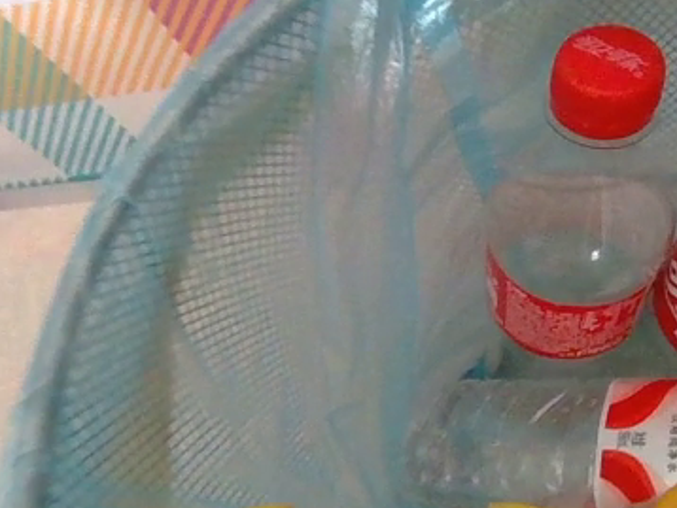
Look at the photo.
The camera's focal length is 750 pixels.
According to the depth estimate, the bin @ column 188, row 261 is 19 centimeters from the camera.
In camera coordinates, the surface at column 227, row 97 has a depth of 19 centimeters.
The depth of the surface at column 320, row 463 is 25 centimeters.
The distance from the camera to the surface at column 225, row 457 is 21 centimeters.
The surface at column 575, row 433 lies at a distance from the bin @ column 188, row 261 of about 17 centimeters.
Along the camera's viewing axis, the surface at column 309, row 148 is 20 centimeters out.
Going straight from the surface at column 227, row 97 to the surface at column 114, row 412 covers 8 centimeters.
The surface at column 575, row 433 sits 28 centimeters from the camera.
